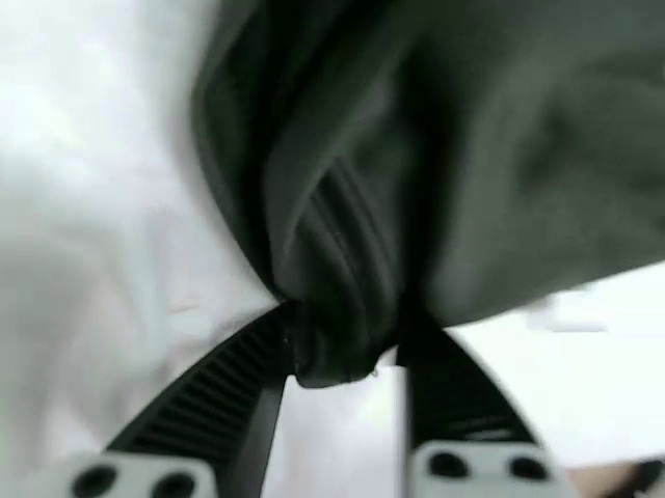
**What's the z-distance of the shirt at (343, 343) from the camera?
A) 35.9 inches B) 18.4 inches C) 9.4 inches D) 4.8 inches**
D) 4.8 inches

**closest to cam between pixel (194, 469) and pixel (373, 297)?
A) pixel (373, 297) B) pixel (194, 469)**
B) pixel (194, 469)

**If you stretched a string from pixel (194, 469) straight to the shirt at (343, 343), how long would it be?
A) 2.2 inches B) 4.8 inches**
A) 2.2 inches

